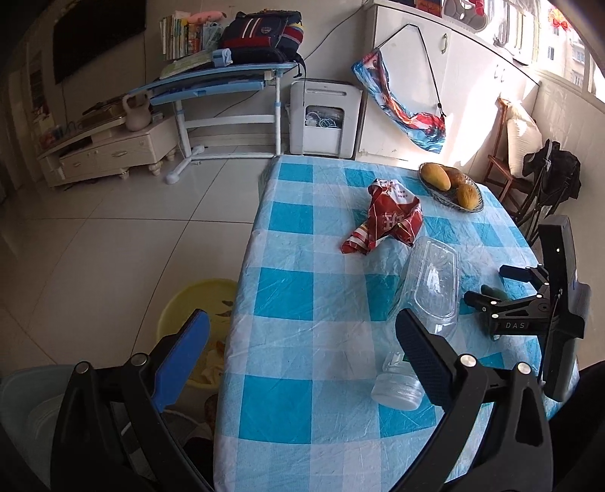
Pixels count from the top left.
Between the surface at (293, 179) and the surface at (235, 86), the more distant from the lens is the surface at (235, 86).
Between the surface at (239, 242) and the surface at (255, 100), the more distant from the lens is the surface at (255, 100).
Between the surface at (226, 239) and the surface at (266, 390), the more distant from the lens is the surface at (226, 239).
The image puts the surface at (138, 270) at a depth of 28.5 inches.
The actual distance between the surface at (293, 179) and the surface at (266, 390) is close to 11.7 inches.
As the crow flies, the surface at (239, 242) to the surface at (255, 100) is 36.3 inches.
